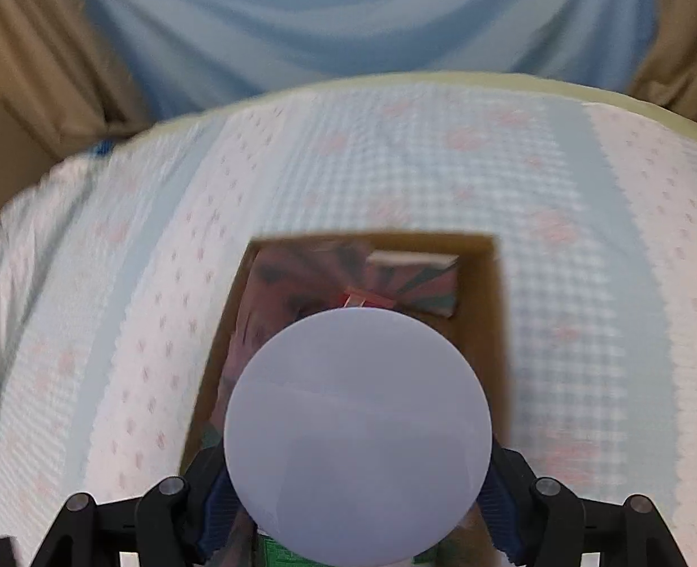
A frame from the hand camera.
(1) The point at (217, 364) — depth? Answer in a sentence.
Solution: I'd estimate 19.3cm.
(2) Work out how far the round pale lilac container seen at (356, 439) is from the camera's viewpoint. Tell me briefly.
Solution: Looks like 7.4cm.
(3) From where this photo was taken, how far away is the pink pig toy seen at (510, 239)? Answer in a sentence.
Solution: I don't see the pink pig toy anywhere in the frame.
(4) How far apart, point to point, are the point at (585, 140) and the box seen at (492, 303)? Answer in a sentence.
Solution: My estimate is 34.6cm.
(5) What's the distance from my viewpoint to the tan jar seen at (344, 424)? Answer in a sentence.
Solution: I can't tell, because I don't see any tan jar.
